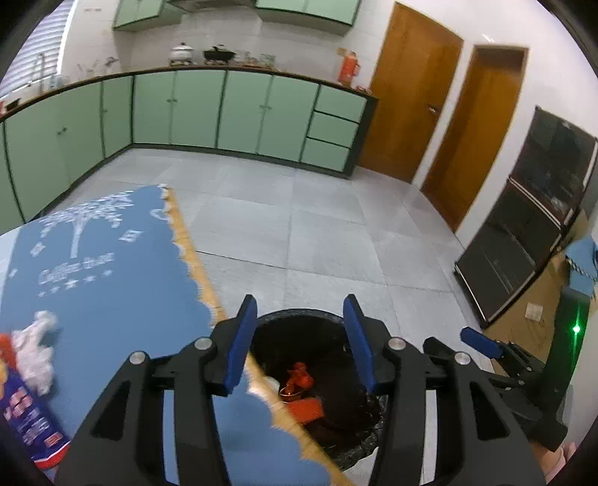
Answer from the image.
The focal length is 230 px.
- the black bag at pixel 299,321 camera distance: 0.48 meters
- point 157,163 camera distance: 1.50 meters
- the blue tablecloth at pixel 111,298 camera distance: 0.18 meters
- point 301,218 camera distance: 1.33 meters
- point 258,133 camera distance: 1.70 meters
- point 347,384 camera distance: 0.47 meters
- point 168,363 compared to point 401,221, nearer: point 168,363
